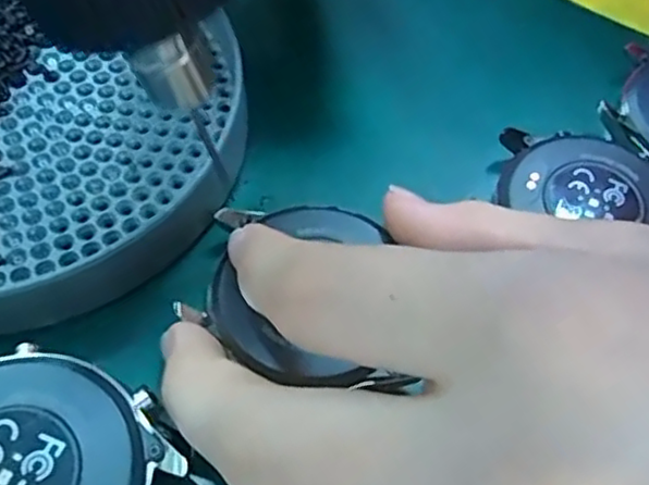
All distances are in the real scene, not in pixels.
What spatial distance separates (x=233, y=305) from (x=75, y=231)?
40mm

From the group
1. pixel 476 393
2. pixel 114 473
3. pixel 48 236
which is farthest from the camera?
pixel 48 236

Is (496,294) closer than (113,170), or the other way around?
(496,294)

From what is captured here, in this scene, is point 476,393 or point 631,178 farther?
point 631,178

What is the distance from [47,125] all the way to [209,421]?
100 millimetres

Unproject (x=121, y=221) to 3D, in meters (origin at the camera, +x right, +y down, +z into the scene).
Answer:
(-0.046, -0.005, 0.165)

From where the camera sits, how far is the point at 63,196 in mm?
168

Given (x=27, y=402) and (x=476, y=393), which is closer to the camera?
(x=476, y=393)

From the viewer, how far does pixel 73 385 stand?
0.132 meters

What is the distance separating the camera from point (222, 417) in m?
0.111

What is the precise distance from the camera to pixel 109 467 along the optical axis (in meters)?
0.125

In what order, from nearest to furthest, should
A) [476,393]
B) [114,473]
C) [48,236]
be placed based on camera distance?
[476,393]
[114,473]
[48,236]

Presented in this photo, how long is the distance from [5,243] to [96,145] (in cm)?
3.2

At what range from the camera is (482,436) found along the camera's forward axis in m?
0.088

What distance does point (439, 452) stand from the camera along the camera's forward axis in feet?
0.301

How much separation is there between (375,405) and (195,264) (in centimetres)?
8.1

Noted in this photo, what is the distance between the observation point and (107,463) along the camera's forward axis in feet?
0.411

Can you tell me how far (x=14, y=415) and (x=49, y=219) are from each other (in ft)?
0.171

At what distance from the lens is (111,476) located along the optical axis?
0.409 feet

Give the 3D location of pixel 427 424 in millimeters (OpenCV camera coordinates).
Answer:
(14, 25, 94)

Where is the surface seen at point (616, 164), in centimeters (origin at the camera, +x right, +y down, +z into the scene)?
(7.3, -1.9, 17.1)

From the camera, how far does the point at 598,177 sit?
168 millimetres

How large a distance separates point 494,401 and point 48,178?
12.5 cm
